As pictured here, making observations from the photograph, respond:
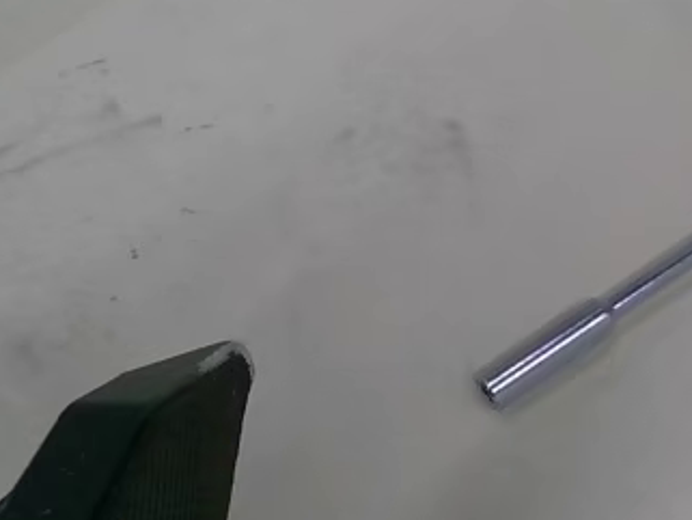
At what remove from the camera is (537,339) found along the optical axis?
0.187 m

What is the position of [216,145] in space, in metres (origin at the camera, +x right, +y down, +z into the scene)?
(-0.029, -0.026, 0.205)

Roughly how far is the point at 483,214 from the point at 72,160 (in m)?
0.095

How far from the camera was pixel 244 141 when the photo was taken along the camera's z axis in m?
0.206

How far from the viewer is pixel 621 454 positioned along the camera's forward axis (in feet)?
0.591

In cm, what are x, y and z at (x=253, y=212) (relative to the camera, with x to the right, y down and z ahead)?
(-2.1, -1.0, 20.1)

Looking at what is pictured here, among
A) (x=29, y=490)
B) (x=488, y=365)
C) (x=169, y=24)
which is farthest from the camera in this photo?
(x=169, y=24)

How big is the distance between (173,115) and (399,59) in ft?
0.181

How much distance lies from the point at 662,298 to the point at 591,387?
0.091ft

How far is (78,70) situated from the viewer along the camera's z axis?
0.693 feet

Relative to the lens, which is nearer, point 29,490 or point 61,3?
point 29,490

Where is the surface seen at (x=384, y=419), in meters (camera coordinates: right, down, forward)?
(0.009, 0.035, 0.185)

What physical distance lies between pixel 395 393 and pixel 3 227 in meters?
0.094

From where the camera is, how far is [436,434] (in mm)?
184

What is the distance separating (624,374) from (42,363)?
12.7 centimetres

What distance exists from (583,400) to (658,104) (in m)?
0.078

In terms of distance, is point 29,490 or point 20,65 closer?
point 29,490

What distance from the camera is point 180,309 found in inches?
7.64

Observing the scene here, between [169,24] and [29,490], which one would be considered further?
[169,24]

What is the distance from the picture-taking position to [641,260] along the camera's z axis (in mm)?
195

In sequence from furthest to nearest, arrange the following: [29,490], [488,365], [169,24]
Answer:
1. [169,24]
2. [488,365]
3. [29,490]

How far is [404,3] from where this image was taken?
216 mm

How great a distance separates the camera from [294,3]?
0.216 metres
